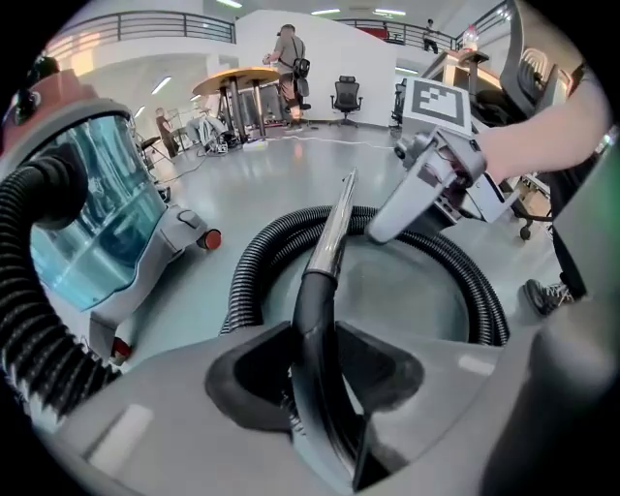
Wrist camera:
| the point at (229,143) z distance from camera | 114 cm |
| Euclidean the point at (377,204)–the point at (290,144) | 98 cm |
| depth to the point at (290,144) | 99 cm |
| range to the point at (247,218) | 35 cm |
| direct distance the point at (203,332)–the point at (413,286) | 34 cm |
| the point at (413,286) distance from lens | 22 cm |
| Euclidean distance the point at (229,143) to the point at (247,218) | 140 cm |
